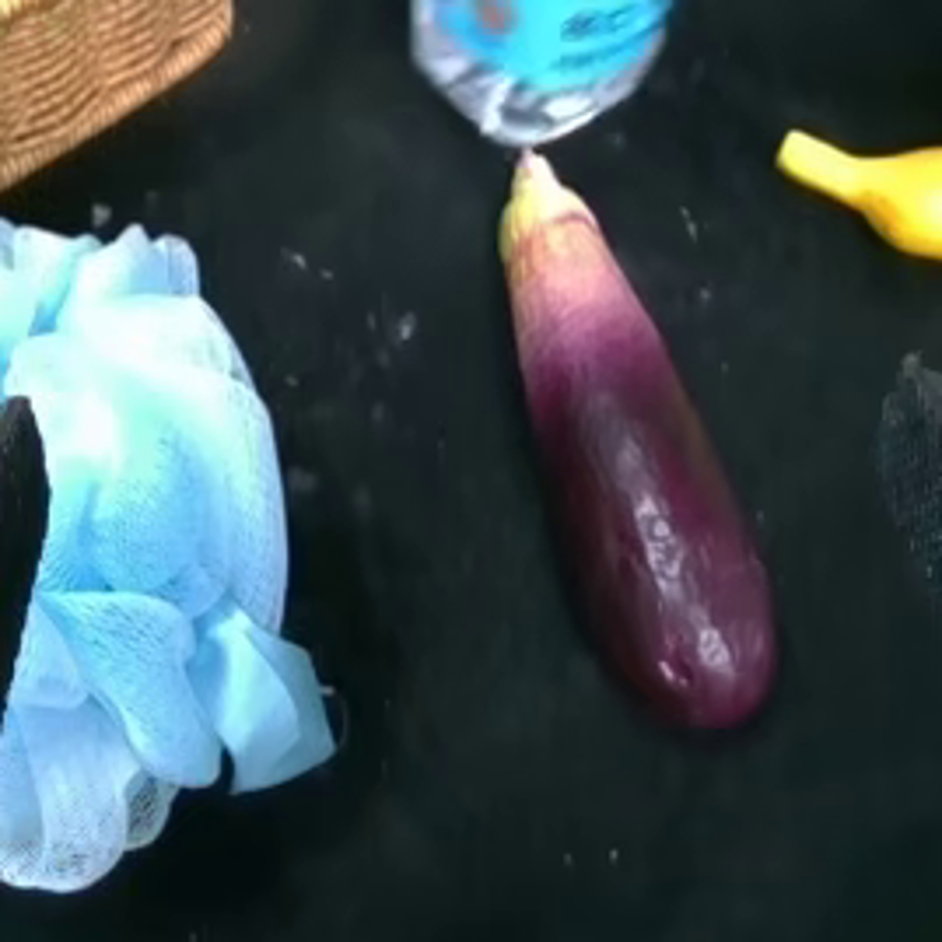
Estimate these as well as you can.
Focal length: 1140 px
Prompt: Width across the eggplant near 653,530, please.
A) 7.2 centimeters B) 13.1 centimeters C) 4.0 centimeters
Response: C

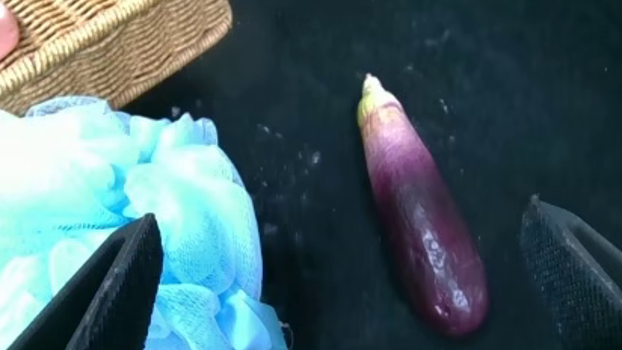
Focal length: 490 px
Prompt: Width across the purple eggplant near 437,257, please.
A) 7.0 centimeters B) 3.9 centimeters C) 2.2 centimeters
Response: B

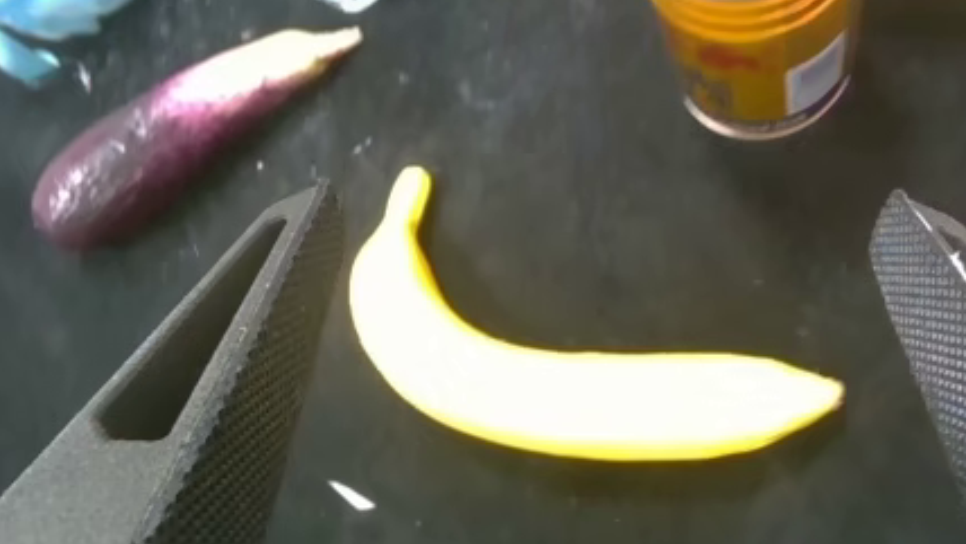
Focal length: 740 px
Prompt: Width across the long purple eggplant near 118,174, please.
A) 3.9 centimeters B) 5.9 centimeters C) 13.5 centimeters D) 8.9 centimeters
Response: A

